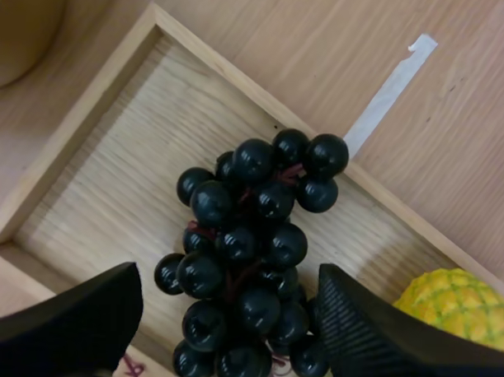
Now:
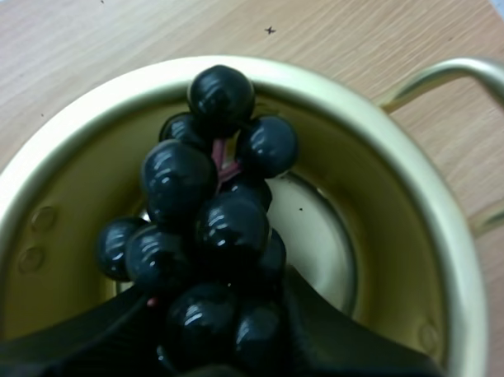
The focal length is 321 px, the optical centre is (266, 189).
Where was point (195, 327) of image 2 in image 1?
moved
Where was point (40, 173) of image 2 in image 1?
out of view
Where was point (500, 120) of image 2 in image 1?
out of view
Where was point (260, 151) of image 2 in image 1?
moved
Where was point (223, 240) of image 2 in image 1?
moved
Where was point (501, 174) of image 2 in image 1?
out of view
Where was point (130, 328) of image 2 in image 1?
on the gripper
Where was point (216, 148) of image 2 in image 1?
moved
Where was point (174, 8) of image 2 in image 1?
out of view
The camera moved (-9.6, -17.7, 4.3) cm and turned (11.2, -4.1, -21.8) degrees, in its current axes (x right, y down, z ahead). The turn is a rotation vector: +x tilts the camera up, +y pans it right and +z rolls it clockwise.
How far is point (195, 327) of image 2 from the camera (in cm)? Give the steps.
Same point in image 1: it moved, so can't triangulate
Depth ≈ 7.9 cm
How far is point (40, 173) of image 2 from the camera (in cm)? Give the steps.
Same point in image 1: out of view, so can't triangulate
Depth ≈ 10.6 cm
